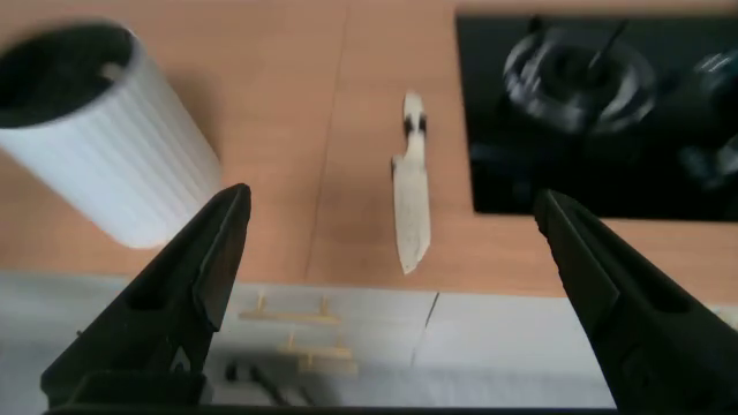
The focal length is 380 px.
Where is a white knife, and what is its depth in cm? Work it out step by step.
Location: (408, 165)
Edge pixels: (394, 183), (427, 182)
Apparent span = sqrt((427 - 394)^2 + (183 - 182)^2) = 33 px
Real span: about 4.1 cm
Depth = focal length * real span / apparent span = 380 * 4.1 / 33 = 47.2 cm
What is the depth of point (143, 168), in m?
0.361
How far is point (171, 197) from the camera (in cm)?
40.6
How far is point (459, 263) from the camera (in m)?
0.427
